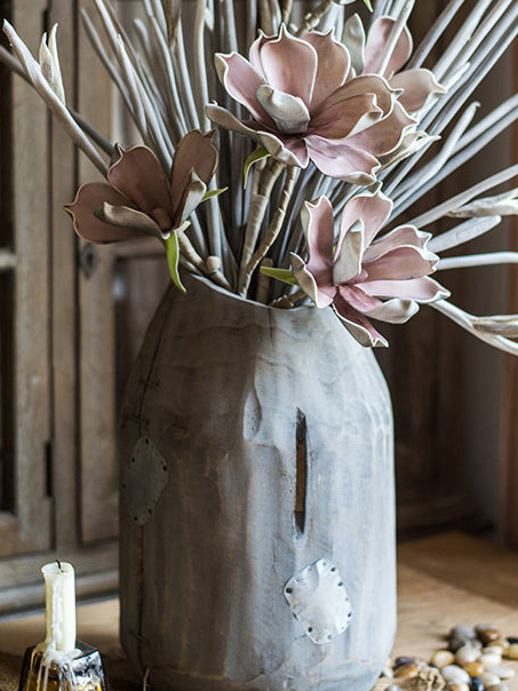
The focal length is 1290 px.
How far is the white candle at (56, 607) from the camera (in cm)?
95.8
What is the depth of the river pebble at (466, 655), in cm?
121.6
